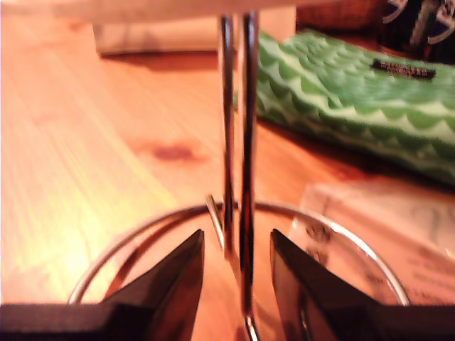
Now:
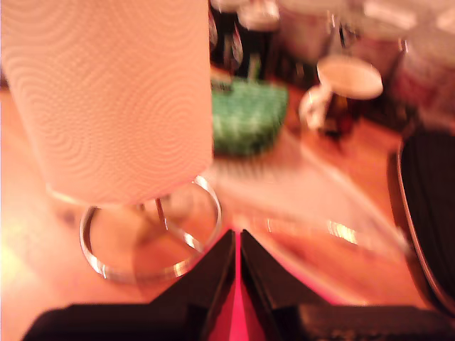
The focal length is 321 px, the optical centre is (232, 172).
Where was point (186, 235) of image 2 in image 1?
out of view
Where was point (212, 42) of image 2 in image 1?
[394, 13]
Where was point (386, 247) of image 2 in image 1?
out of view
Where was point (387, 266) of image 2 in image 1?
out of view
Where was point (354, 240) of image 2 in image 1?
out of view
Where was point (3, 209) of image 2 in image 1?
[32, 213]
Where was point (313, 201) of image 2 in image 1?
out of view
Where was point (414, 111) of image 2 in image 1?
out of view
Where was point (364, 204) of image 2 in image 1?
out of view
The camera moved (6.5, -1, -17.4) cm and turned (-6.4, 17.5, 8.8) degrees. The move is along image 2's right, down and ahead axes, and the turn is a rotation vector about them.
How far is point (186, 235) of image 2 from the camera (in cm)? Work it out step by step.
Match in image 1: out of view, so can't triangulate
Depth by eye ≈ 31.8 cm
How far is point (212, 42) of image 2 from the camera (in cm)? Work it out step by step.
Match in image 1: (394, 13)
Lens distortion: small
Without the rotation = (394, 13) rotated by (6.4, -17.5, -8.8) degrees = (264, -33)
Disparity in y = -33 − 42 = -75 px
Pixels from centre = -33 − 172 = -205 px
Depth = (focal length × move down − pixels from centre × move ahead) ÷ disparity = (321 × (-1) − (-205) × (-17.4)) ÷ (-75) = (-321 − 3567) ÷ (-75) = -3888 ÷ (-75) = 51.8 cm
